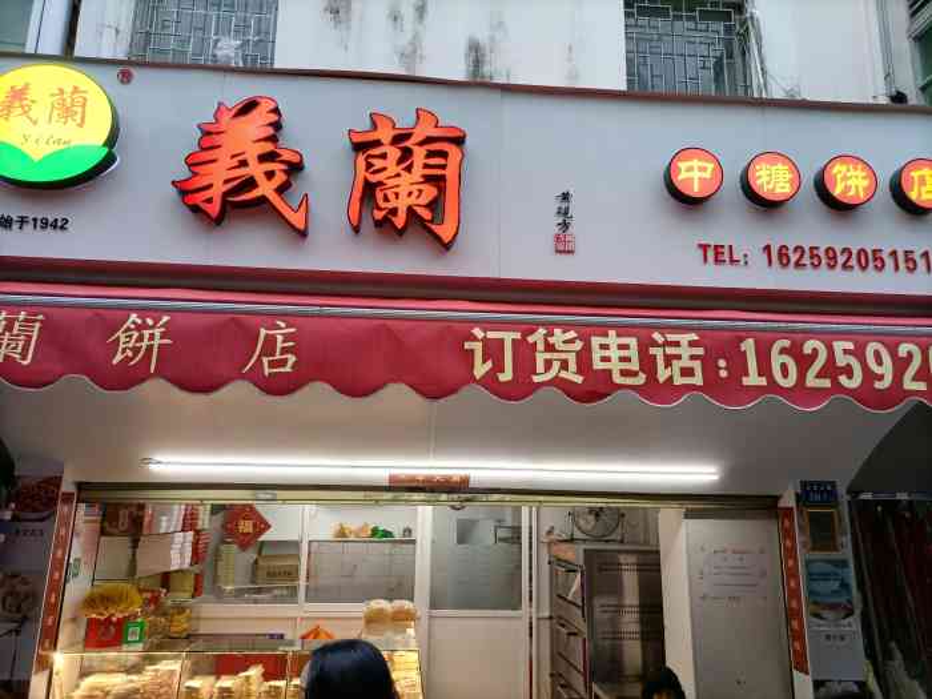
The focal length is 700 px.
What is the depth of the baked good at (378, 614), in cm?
380.0
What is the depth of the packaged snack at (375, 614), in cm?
380.0
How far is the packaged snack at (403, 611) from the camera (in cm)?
381.0
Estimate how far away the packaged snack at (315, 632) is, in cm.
384.5
